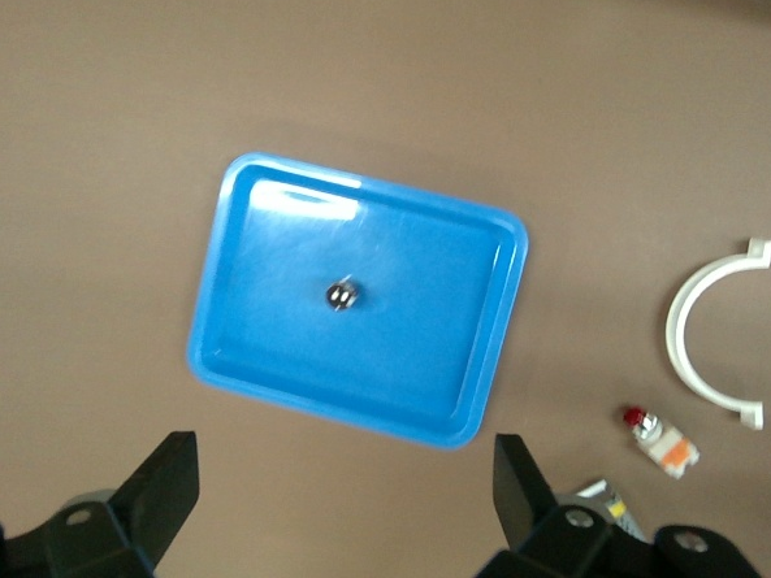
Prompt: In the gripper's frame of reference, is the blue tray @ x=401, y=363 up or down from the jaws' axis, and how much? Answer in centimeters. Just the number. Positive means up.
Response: -7.7

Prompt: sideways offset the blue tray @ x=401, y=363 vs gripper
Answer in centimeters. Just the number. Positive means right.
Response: 3.7

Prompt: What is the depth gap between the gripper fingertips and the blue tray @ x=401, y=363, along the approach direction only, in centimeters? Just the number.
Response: 40.5

